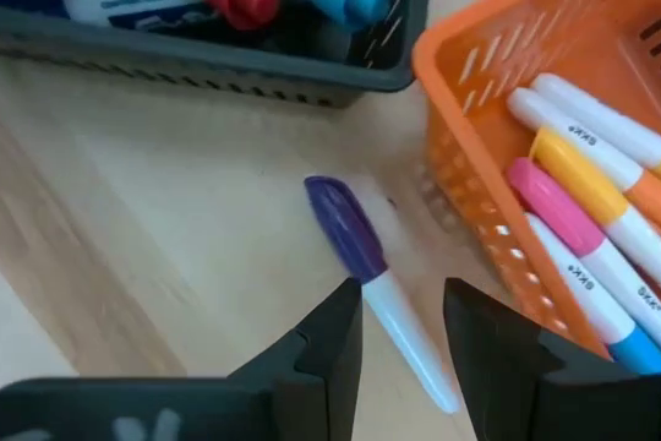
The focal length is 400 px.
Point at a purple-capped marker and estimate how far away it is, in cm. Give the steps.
Pixel: (362, 250)
Endpoints: (317, 176), (456, 412)
Size in pixels = √((456 - 317)² + (412 - 176)²) = 274 px
True size ≈ 8.9 cm
Distance from the camera = focal length · true size / size in pixels = 400 · 8.9 / 274 = 13.0 cm
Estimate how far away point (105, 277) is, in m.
0.129
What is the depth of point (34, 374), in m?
0.125
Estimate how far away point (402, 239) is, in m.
0.139
